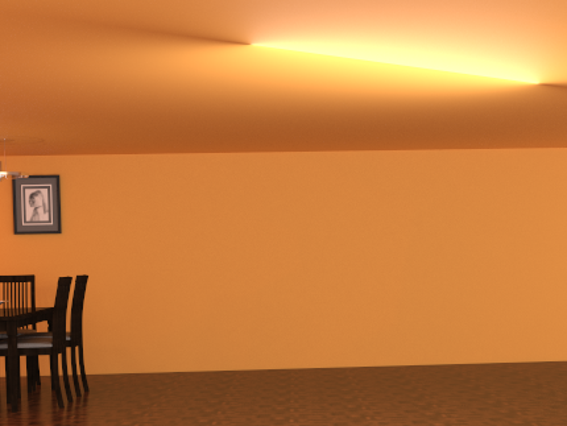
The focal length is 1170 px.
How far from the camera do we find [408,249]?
927 cm

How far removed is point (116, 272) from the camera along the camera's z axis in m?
9.29

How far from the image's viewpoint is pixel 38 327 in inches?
365

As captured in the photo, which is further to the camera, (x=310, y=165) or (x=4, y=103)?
(x=310, y=165)

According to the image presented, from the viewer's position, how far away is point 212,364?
30.4ft

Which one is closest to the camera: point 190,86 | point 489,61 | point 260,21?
point 260,21

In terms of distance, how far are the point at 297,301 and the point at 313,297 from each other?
0.42ft

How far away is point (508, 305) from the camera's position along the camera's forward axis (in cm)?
924

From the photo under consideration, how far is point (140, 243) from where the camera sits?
929 cm

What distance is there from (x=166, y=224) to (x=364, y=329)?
1759 millimetres

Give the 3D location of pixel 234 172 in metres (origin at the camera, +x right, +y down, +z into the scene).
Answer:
(-0.38, -0.32, 9.31)

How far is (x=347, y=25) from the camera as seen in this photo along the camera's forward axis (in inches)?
165

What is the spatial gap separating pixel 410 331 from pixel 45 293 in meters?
2.88

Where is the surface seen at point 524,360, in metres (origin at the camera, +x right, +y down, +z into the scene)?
(1.93, 1.18, 9.23)

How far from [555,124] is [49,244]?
4.08m

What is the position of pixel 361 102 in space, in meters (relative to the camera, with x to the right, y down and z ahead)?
(0.42, -0.59, 6.29)

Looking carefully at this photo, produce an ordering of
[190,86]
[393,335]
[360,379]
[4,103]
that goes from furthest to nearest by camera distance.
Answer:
[393,335], [360,379], [4,103], [190,86]

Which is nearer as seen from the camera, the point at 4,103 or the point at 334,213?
the point at 4,103

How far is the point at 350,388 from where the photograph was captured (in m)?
7.79

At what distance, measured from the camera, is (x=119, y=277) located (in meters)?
9.28

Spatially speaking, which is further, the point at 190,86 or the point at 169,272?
the point at 169,272

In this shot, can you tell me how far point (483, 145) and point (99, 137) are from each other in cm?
294

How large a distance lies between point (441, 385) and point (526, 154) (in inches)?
94.2
